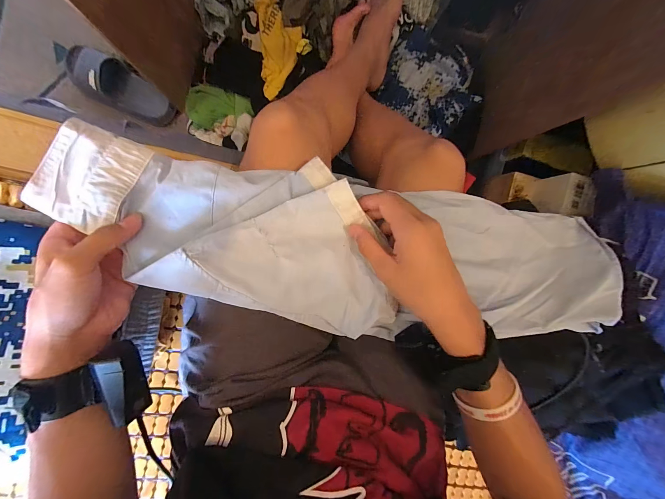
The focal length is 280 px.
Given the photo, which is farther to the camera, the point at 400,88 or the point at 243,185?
the point at 400,88

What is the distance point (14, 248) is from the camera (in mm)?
274

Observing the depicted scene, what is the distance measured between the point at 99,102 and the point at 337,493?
3.490ft

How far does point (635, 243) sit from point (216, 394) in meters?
0.64

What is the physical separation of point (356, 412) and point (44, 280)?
1.059 ft

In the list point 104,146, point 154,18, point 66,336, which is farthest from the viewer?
point 154,18

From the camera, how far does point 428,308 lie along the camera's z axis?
0.863 feet

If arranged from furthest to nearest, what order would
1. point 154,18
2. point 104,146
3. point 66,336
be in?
point 154,18 > point 104,146 > point 66,336

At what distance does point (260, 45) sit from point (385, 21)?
31.5 cm

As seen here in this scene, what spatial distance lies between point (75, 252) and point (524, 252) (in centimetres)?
50.3

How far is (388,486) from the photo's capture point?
0.991 feet

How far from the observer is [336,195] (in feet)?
0.96

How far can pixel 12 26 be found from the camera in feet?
2.61

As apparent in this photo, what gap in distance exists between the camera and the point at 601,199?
50.0cm

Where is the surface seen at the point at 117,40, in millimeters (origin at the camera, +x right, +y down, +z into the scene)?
(-484, -470, 636)

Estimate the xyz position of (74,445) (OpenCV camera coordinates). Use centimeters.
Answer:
(-23.4, 17.8, 25.7)

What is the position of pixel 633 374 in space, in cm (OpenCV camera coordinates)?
(41.2, 17.2, 38.8)

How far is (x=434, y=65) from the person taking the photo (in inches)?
27.42

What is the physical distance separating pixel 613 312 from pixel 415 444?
0.972 feet

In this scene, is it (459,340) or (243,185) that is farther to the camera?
(243,185)

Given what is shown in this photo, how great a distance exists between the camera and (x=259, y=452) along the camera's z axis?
0.973 ft

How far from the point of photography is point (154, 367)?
415 mm
